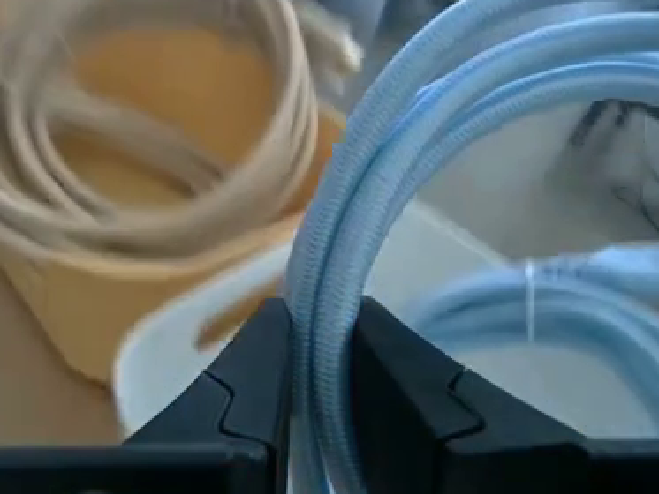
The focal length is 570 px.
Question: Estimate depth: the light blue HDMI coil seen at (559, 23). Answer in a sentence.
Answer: Along the camera's viewing axis, the light blue HDMI coil seen at (559, 23) is 106 mm out.

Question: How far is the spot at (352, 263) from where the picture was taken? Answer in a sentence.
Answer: The spot at (352, 263) is at a depth of 101 mm.

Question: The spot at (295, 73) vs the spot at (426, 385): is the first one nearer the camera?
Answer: No.

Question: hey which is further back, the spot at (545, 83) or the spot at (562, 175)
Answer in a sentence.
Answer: Of the pair the spot at (545, 83) and the spot at (562, 175), the one farther out is the spot at (562, 175).

